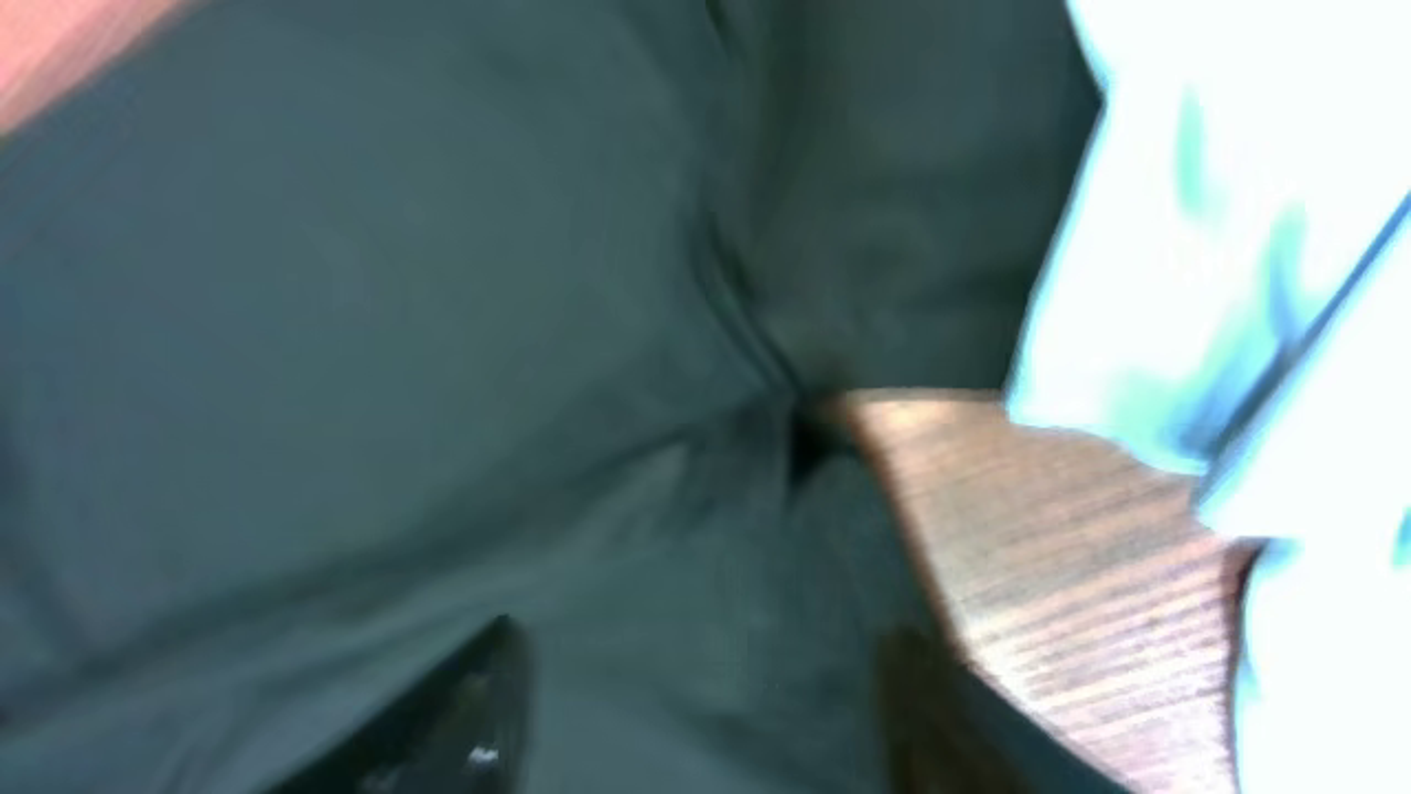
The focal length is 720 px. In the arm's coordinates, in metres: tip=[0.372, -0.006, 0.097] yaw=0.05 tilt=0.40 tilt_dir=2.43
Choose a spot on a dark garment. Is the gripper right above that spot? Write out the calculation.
Dark garment: at (457, 261)
Spot straight below the gripper: (809, 474)
Offset right in the picture ≈ -0.104 m
Offset up in the picture ≈ 0.054 m
Picture right, in the arm's axes = (cos(yaw), sin(yaw)) = (cos(0.05), sin(0.05)) = (0.999, 0.050)
Picture up, in the arm's axes = (-sin(yaw), cos(yaw)) = (-0.050, 0.999)
Move = offset right * picture right + offset up * picture up = -0.104 * (0.999, 0.050) + 0.054 * (-0.050, 0.999) = (-0.107, 0.049) m
Goal = tip + move = (0.372, -0.006) + (-0.107, 0.049) = (0.265, 0.043) m
Length of the move = sqrt((-0.107)^2 + 0.049^2) = 0.118 m
Lined up (within 0.02 m)? 0.118 >= 0.02, so no
